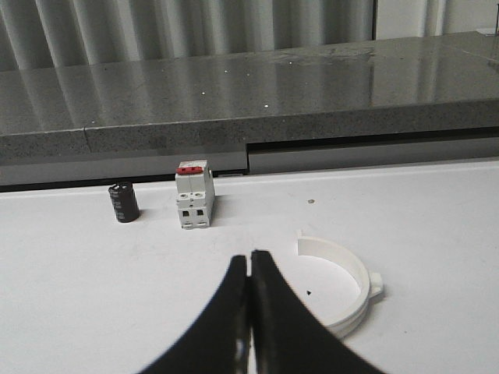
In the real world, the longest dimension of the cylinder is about 5.3 cm.
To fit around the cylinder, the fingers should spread 2.8 cm.
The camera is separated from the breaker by 46.3 cm.
